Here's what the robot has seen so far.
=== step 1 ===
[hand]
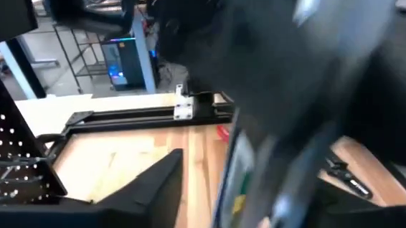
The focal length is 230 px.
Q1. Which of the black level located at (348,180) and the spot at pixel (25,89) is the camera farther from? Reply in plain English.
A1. The spot at pixel (25,89) is deeper.

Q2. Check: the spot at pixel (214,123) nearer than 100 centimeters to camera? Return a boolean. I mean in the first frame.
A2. true

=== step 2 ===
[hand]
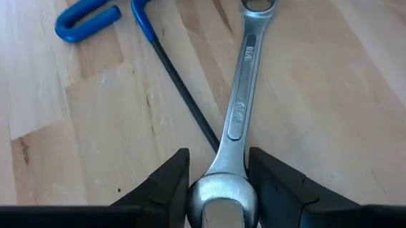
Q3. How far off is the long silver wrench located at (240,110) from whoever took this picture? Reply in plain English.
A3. 12.0 centimeters.

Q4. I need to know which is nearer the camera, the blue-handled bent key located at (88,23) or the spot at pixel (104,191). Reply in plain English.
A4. The spot at pixel (104,191), by the look of it.

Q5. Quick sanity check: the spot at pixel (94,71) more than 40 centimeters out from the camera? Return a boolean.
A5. false

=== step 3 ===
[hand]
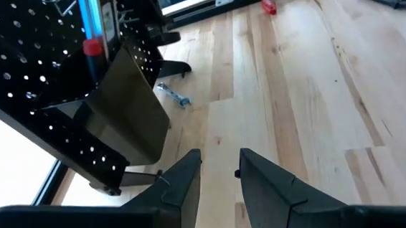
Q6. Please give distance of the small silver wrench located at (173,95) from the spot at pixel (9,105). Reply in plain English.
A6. It comes to 27.3 centimeters.

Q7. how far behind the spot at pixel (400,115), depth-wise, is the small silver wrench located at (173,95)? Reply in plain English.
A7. Around 17.9 centimeters, I think.

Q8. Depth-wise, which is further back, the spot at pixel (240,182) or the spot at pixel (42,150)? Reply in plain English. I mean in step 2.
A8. Farther: the spot at pixel (42,150)

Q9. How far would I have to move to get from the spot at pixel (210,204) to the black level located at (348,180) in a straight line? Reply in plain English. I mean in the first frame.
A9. approx 26.7 centimeters

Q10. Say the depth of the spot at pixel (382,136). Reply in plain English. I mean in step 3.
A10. Roughly 26.9 centimeters.

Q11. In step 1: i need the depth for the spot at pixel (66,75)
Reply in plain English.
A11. About 294.5 centimeters.

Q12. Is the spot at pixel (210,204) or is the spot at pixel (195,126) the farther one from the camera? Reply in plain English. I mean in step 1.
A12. The spot at pixel (195,126), it's more distant.

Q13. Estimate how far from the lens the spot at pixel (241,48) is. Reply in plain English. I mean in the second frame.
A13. Depth: 13.5 centimeters.

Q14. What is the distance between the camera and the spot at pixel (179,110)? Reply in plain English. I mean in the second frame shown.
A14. Approximately 13.5 centimeters.

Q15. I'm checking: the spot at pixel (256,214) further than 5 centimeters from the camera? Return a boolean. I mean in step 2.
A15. true

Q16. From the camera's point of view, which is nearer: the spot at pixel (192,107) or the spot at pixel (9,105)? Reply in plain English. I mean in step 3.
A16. Going with the spot at pixel (9,105).

